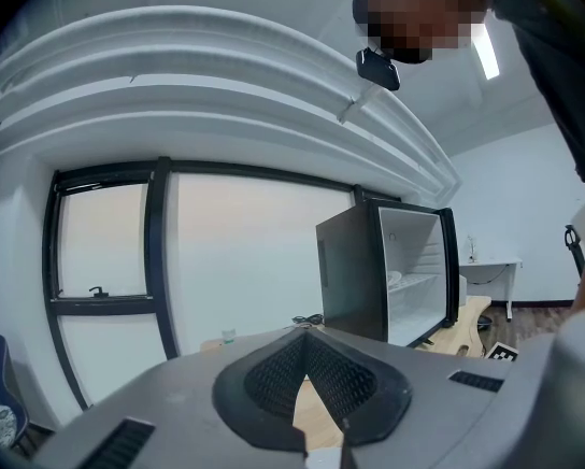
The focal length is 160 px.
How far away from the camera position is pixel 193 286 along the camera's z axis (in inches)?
35.13

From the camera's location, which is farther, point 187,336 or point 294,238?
point 294,238

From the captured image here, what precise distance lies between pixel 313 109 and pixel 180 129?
2.656ft

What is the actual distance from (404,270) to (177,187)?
4.631 feet

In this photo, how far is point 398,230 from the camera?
68.6cm

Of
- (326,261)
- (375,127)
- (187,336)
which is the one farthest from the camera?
(375,127)

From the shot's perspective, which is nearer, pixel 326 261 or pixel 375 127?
pixel 326 261

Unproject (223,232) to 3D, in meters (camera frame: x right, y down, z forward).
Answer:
(-0.457, -0.015, 1.035)

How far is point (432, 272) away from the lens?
52.2 cm

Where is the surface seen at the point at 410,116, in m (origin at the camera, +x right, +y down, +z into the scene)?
(0.825, -0.873, 0.876)

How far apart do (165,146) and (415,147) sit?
2010mm

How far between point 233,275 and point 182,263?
1.099 feet

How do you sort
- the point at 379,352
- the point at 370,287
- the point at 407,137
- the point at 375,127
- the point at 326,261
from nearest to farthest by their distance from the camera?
the point at 379,352 → the point at 370,287 → the point at 326,261 → the point at 375,127 → the point at 407,137

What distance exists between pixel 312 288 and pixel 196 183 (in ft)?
3.752

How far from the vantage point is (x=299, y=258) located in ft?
4.023

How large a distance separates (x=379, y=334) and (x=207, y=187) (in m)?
1.219

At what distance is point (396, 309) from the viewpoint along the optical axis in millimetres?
614

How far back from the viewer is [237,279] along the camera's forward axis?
1012 millimetres

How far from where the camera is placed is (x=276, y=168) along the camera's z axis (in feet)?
4.043

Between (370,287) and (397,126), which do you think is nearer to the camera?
(370,287)

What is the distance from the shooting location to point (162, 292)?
74.3 centimetres

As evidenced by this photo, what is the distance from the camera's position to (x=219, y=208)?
1.056 meters

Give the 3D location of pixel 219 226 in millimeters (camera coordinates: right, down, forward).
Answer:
(-479, -58, 1034)
